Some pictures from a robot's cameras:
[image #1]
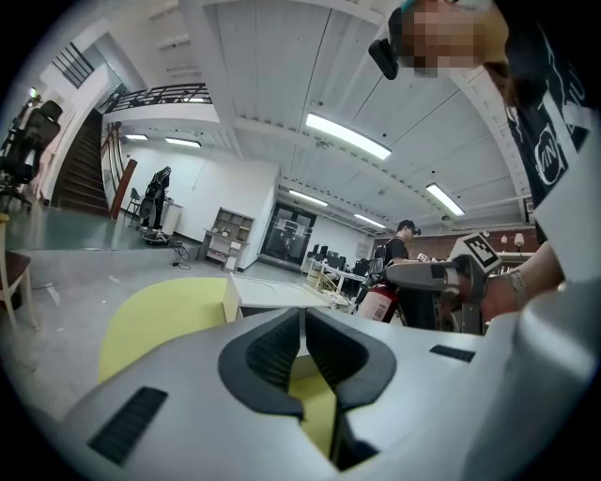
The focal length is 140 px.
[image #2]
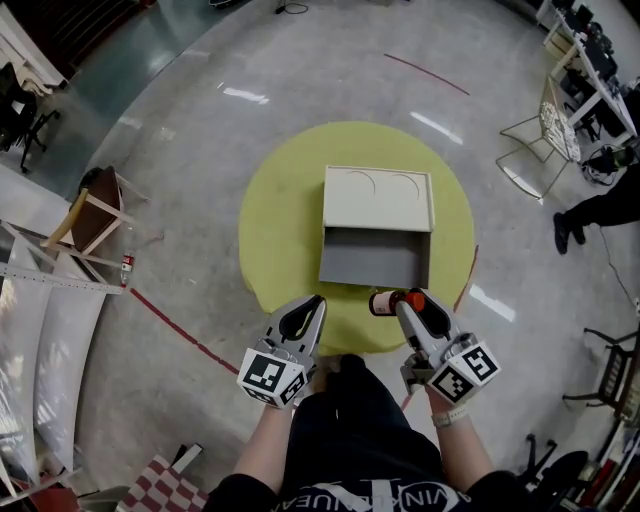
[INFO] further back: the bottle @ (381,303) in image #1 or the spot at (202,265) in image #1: the spot at (202,265) in image #1
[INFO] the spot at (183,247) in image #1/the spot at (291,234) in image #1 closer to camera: the spot at (183,247) in image #1
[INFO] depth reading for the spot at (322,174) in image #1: 11 feet
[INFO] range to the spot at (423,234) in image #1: 13 feet
